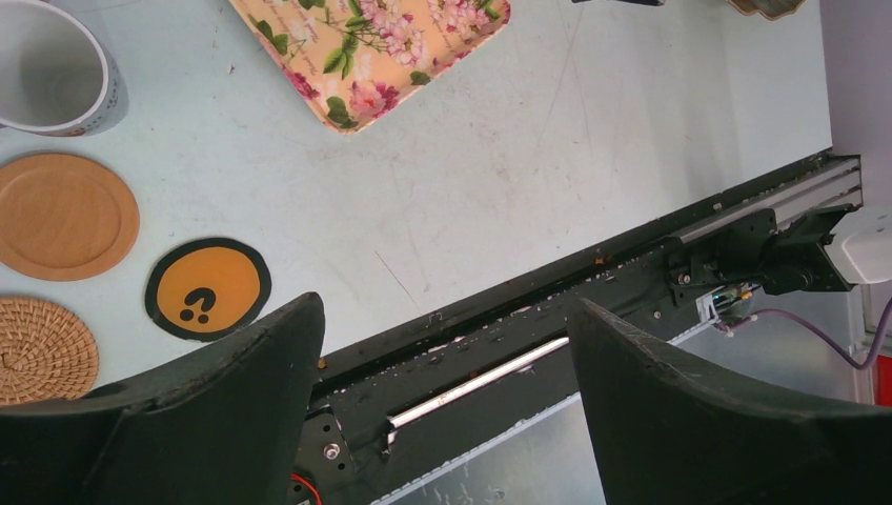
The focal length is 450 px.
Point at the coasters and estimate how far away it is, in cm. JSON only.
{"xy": [63, 216], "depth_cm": 31.5}
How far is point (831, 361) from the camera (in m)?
0.709
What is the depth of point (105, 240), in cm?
32.7
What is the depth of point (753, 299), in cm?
61.7
